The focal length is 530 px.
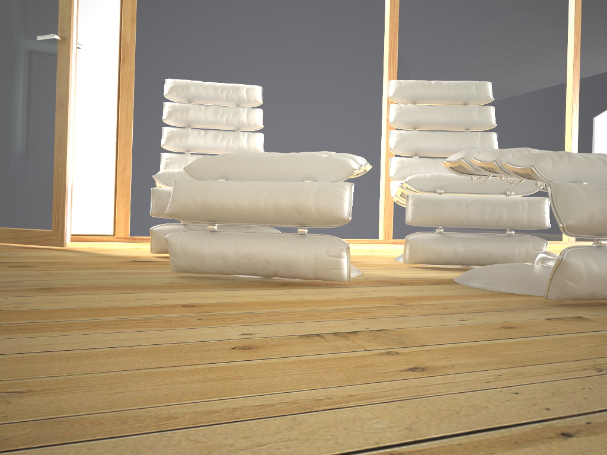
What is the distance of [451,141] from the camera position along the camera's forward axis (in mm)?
2737

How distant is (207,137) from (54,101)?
777mm

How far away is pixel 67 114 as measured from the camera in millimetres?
2491

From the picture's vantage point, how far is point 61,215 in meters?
2.49

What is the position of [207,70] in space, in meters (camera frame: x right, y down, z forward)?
(-0.63, -0.93, 3.43)

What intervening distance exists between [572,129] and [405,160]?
2.71 meters

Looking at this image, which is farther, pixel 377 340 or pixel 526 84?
pixel 526 84

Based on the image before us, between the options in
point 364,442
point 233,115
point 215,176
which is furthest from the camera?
point 233,115

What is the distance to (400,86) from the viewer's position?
2874 millimetres

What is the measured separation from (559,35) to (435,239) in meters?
3.44

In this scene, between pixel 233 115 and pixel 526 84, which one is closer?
pixel 233 115

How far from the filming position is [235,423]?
0.51m

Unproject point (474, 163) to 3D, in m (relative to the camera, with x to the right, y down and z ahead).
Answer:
(0.52, -0.15, 1.59)

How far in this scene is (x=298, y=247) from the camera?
1.49 m

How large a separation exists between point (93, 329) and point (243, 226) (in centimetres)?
149

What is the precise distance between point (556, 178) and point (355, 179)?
8.24 feet

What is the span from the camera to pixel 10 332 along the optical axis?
848 millimetres

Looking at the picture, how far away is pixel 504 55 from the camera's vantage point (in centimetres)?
437

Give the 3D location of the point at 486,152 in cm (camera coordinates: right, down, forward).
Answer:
(54, -18, 155)

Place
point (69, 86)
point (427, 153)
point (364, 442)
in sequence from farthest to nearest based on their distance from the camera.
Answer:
point (427, 153) > point (69, 86) > point (364, 442)

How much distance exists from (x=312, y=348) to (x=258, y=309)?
0.33 metres

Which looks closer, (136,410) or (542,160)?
(136,410)

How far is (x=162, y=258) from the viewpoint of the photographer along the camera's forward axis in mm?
2246
